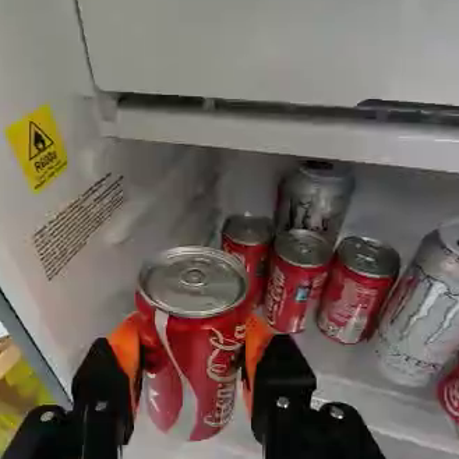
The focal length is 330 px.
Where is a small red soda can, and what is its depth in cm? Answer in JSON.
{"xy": [363, 272], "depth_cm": 29.0}
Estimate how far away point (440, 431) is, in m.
0.281
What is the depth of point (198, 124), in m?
0.169
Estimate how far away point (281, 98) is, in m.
0.145
